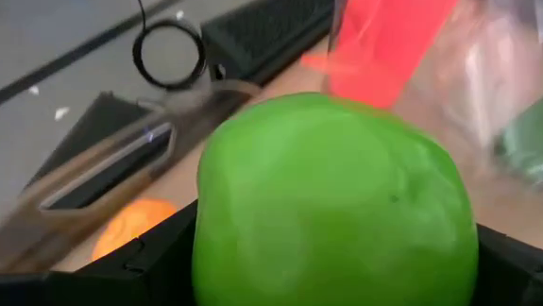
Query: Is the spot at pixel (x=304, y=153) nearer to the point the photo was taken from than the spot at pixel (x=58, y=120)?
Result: yes
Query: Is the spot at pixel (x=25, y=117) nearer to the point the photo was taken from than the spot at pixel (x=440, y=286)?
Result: no
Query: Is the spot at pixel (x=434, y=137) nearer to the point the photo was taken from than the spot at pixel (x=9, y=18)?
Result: yes
